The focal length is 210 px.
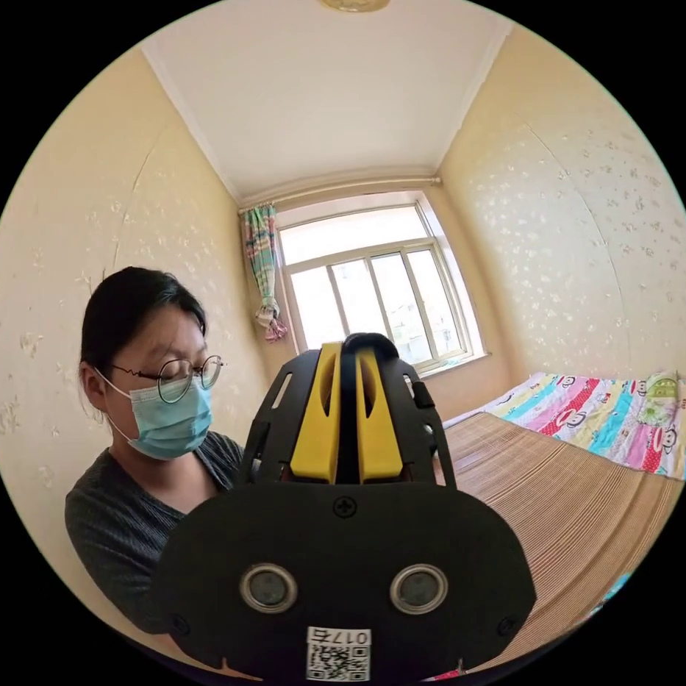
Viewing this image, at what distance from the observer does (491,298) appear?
1.89 metres

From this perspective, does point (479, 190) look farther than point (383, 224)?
No

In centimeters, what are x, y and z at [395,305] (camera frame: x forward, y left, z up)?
(215.3, -56.3, 40.7)

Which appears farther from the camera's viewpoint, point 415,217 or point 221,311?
point 415,217

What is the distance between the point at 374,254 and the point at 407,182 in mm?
1060

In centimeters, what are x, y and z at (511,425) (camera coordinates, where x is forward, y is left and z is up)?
(95.7, -104.8, -50.3)

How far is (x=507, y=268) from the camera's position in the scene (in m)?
1.54

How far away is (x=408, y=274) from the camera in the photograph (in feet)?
7.14

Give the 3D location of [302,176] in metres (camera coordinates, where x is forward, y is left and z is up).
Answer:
(1.872, 0.459, 1.881)

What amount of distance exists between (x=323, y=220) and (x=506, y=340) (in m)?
2.50

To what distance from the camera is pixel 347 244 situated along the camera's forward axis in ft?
7.24

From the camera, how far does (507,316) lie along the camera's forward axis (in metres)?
1.72

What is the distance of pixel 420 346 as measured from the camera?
2.11 meters

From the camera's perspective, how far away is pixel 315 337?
2105mm

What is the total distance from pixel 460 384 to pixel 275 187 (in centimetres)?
295.8

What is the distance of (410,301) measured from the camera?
2.16 metres

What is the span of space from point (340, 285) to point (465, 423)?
69.03 inches

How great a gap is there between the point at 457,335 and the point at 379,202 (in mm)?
1828

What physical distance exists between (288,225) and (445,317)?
2.15 m

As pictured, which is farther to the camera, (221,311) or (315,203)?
(315,203)

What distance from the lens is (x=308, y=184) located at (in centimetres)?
195.4
